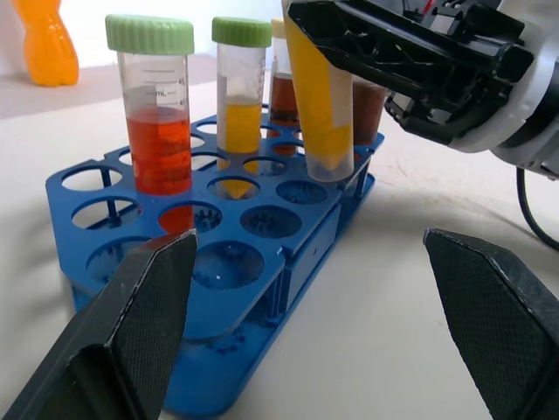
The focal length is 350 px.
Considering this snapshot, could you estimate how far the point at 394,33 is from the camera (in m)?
0.14

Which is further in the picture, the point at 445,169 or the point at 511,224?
the point at 445,169

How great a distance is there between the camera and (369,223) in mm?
250

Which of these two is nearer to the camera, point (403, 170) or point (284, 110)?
point (284, 110)

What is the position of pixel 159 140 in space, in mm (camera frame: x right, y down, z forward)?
(-54, -32, 157)

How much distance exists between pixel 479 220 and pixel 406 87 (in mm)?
168

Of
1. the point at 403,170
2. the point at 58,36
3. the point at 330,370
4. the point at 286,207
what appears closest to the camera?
the point at 330,370

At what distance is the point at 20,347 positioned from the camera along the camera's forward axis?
0.14 metres

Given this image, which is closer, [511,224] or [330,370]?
[330,370]

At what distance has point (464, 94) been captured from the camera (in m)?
0.15

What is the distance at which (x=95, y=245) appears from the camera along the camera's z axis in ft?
0.44

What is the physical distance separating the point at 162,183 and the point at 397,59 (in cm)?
12.0

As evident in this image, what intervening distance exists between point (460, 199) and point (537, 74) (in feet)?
0.55

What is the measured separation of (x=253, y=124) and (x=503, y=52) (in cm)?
13.5

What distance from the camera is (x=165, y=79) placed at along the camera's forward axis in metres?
0.14

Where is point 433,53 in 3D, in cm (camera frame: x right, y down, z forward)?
(6.3, -6.4, 14.1)

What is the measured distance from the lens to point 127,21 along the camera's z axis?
0.426 feet

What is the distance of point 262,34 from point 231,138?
0.210ft

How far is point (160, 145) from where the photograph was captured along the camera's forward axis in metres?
0.16

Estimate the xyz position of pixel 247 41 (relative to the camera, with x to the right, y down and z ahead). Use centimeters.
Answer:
(-1.7, -9.2, 18.8)

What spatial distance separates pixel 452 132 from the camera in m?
0.17

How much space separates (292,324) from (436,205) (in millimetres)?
183

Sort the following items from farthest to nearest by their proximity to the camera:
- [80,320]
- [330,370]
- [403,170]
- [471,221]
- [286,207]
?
[403,170], [471,221], [286,207], [330,370], [80,320]
